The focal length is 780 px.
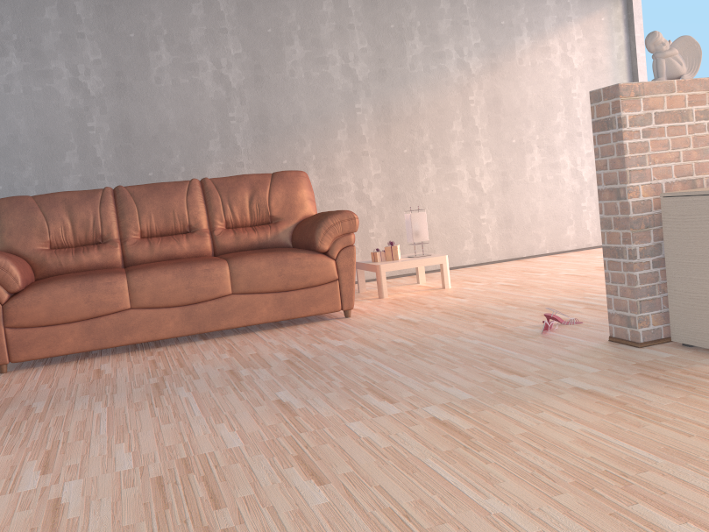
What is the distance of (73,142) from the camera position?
19.2ft

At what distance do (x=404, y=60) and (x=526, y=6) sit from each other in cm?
129

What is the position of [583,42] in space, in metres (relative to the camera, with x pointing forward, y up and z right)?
(7.09, 2.07, 2.11)

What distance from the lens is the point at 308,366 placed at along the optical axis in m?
3.48

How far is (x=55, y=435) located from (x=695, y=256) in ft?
7.98

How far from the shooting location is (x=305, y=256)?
463 centimetres

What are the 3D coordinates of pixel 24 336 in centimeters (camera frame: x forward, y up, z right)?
(420, -38, -175)

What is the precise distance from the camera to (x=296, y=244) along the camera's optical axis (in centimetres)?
511

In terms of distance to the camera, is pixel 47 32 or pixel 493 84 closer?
pixel 47 32

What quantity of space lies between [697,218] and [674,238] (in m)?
0.15

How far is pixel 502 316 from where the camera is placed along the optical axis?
4165mm

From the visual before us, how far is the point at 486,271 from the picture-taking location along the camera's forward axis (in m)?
6.39

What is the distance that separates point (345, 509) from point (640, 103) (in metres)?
2.06

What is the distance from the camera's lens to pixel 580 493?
5.77 feet

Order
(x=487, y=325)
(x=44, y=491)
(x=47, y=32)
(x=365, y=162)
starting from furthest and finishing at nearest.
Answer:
1. (x=365, y=162)
2. (x=47, y=32)
3. (x=487, y=325)
4. (x=44, y=491)

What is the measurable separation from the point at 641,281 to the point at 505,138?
13.2ft

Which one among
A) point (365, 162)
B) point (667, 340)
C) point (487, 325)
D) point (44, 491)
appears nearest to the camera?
point (44, 491)

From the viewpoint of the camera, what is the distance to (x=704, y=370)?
2.65 meters

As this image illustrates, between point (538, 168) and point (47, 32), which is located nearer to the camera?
point (47, 32)

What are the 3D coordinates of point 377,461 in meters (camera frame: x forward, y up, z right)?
(2.14, -0.54, 0.06)

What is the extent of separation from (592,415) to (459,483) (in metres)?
0.61

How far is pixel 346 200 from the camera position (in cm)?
650
